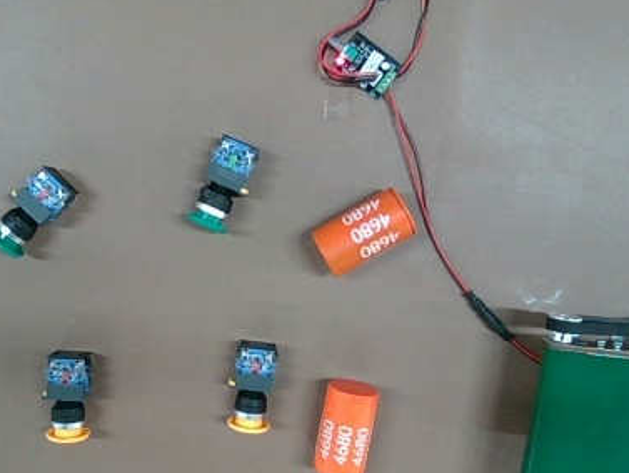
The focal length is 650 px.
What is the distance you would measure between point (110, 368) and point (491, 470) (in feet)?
1.21

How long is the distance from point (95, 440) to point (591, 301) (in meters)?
0.47

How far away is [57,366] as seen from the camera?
54.4cm

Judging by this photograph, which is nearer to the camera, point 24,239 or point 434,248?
point 24,239

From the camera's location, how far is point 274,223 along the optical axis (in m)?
0.58

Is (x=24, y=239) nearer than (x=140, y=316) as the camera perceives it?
Yes

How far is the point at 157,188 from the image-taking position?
1.854 ft

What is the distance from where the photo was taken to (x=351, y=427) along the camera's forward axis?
0.55 meters

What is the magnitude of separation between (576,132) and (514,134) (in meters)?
0.05

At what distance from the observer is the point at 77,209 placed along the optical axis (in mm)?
562

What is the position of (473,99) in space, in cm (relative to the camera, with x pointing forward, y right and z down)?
(57.8, 13.5, -11.7)

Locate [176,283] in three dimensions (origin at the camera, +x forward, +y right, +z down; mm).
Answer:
(574, -125, 42)

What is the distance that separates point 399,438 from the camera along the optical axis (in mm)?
602

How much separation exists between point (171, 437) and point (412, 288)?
263 mm

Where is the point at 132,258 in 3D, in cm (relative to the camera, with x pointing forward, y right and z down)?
(56.9, -16.3, 2.0)

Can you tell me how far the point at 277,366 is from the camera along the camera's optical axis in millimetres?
588

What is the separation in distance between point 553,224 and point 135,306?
38.1 cm

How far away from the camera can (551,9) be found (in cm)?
57.5

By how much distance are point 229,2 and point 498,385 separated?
1.363 feet

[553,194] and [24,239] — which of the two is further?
[553,194]

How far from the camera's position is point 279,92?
565 millimetres
